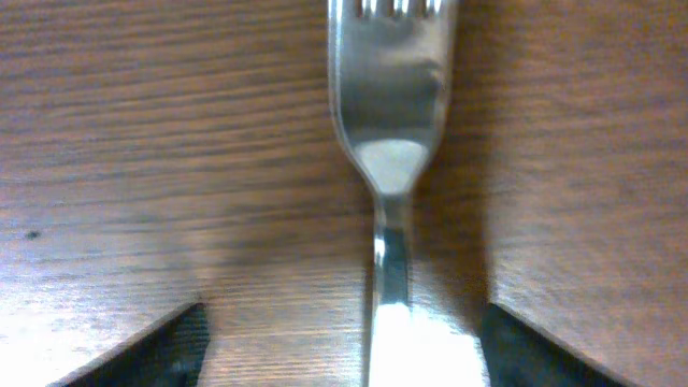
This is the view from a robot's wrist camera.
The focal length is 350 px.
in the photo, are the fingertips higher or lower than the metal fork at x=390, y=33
Lower

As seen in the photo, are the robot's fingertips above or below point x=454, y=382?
Above

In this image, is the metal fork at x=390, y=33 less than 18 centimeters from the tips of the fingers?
Yes

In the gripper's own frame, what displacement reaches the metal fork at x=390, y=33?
Right 1.0 centimeters, up 7.1 centimeters, forward 0.8 centimeters

